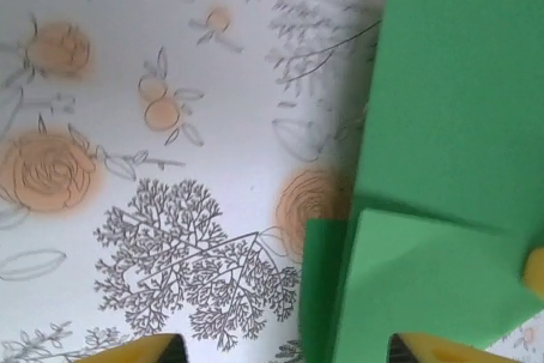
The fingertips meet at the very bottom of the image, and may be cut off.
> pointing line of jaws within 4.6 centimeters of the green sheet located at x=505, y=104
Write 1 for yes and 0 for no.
0
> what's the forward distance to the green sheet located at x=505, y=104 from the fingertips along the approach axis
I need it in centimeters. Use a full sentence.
For the fingertips to be even with the green sheet located at x=505, y=104, the arm must advance 9.9 centimeters.
